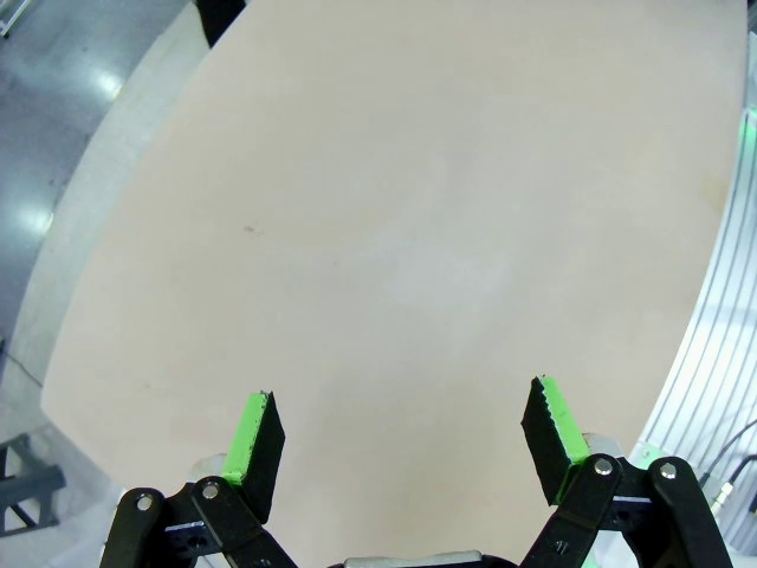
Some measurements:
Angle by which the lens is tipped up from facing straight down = 8°
